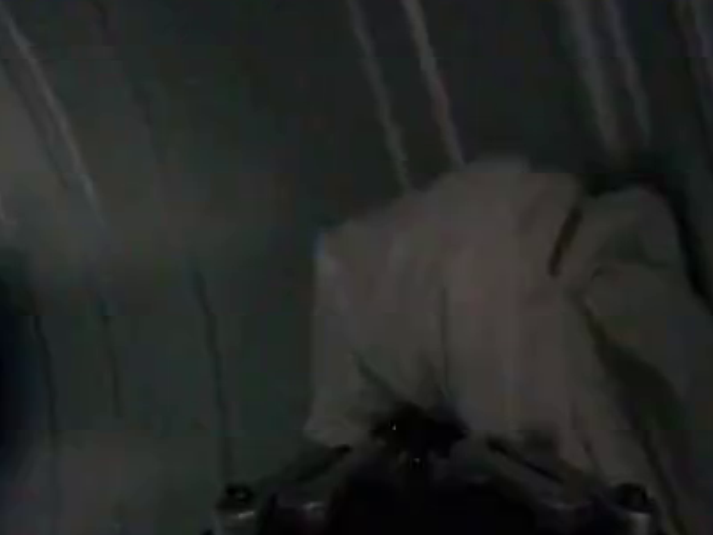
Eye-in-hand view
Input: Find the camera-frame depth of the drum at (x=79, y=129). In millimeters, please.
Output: 242 millimeters
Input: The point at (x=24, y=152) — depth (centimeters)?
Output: 24.9 centimeters
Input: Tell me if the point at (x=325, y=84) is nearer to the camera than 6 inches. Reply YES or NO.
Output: NO
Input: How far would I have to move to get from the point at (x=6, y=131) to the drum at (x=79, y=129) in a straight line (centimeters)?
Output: 3.5 centimeters
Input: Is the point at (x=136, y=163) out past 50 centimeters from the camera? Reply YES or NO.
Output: NO
